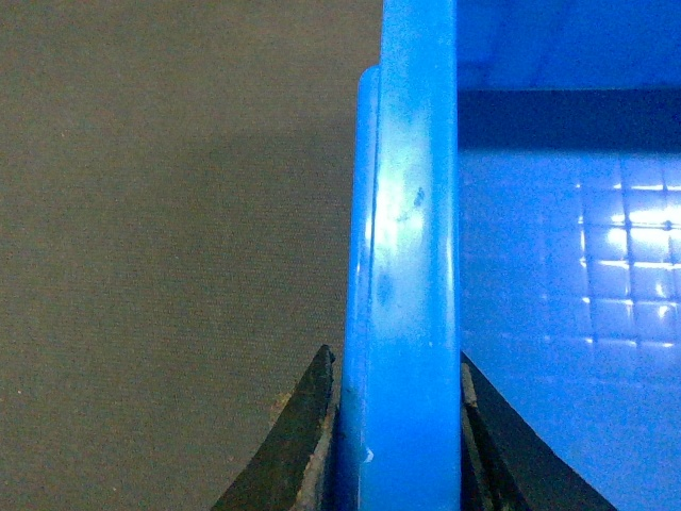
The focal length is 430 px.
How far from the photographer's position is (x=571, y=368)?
0.216 m

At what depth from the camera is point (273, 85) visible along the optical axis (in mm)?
286

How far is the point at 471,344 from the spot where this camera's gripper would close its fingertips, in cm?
13.5

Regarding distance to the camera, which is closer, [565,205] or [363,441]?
[363,441]

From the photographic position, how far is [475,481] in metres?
0.075

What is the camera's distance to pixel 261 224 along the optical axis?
25.5 centimetres

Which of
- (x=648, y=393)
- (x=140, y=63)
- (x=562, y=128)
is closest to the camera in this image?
(x=648, y=393)

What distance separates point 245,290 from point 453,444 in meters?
0.191

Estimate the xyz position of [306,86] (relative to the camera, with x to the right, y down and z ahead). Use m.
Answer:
(-0.028, -0.117, 0.282)

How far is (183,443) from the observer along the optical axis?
223 mm

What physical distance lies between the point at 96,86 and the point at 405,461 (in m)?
0.334

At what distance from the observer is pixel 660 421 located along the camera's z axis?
20.6 centimetres

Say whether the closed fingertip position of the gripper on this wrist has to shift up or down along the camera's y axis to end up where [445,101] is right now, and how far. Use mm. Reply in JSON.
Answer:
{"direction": "up", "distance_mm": 55}

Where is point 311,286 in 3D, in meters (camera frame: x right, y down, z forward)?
(-0.021, 0.012, 0.241)

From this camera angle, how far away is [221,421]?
0.736 ft

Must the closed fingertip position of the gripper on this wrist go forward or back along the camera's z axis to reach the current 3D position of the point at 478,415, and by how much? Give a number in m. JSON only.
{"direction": "back", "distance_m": 0.028}

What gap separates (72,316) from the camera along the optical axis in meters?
0.249

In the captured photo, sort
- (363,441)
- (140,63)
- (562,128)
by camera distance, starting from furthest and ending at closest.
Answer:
(140,63) > (562,128) > (363,441)

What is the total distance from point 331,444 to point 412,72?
0.243 feet

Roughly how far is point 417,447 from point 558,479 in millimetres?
21

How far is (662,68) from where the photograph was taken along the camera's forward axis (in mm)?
236

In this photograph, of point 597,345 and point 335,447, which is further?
point 597,345

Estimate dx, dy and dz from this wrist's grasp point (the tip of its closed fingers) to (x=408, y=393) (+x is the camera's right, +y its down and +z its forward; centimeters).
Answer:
(0.1, -0.1, -2.9)

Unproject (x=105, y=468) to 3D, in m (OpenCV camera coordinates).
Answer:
(-0.126, 0.106, 0.222)

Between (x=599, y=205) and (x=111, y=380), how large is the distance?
289mm

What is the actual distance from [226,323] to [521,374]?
6.26 inches

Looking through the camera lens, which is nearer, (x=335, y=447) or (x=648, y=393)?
(x=335, y=447)
